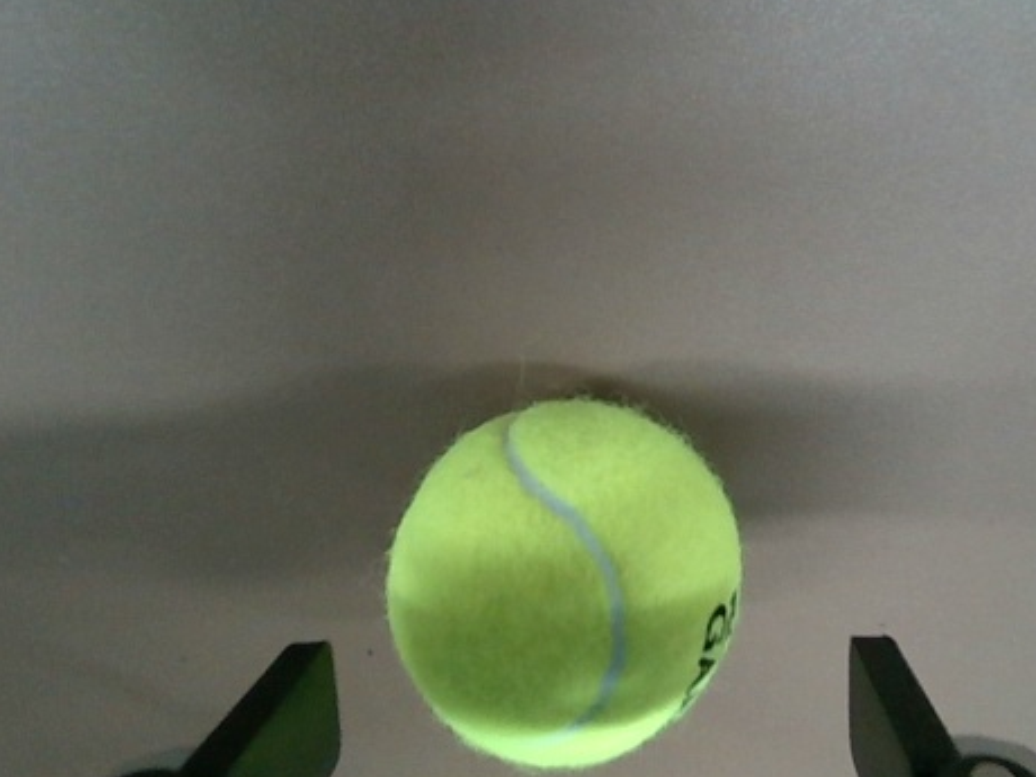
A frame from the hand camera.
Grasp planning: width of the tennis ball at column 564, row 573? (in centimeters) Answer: Around 6.3 cm.
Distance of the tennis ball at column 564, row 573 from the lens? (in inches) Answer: Around 5.6 in.
